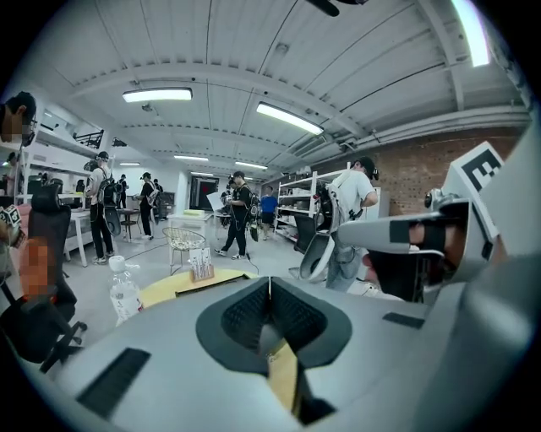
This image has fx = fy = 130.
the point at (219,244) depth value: 2939mm
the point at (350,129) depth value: 1918mm
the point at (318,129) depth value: 1893mm
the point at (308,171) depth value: 3192mm
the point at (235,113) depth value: 2127mm
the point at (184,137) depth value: 2934mm
